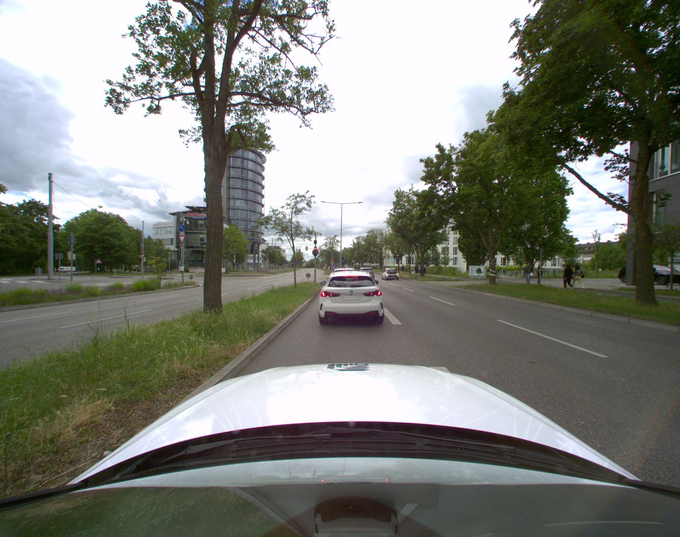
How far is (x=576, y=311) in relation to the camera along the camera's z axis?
27.0 ft

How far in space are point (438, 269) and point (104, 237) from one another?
5919cm

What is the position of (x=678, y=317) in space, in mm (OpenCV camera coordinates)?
(8056, 1197, 6151)

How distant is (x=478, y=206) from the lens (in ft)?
53.9

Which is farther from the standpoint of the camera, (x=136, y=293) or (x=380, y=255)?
(x=380, y=255)

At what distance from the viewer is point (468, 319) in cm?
742

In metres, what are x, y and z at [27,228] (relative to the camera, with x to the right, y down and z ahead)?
(-66.46, -8.03, 53.35)

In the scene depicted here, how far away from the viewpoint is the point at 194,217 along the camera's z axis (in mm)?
63787

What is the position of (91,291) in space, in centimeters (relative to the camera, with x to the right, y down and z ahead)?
(-1399, 136, 1405)

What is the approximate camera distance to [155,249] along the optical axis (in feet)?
160

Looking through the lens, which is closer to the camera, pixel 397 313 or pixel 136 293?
pixel 397 313

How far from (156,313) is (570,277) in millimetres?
21339

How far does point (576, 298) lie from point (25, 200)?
94435mm

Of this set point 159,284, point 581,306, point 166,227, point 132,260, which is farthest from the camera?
point 166,227

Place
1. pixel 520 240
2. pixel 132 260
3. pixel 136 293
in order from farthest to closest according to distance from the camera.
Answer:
pixel 132 260, pixel 520 240, pixel 136 293

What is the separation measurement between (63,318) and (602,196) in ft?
61.8

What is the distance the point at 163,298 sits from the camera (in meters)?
14.3

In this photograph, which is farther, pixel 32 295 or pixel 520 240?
pixel 520 240

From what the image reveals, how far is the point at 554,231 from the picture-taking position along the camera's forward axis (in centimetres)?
3044

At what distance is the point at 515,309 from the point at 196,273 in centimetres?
5621

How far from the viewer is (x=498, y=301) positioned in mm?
10968

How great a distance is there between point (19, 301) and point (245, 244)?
144 ft

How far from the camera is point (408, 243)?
111 ft
